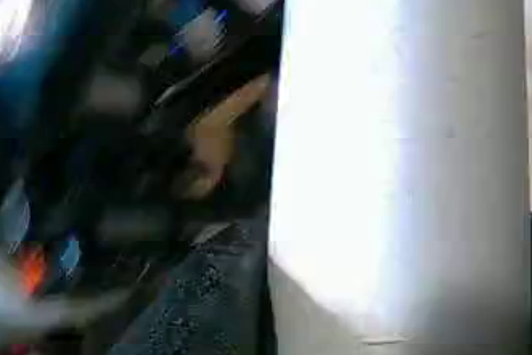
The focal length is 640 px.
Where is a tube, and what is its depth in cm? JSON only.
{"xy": [397, 127], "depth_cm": 8.6}
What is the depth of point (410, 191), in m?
0.08
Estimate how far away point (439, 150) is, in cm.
8.5
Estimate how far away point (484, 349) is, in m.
0.08
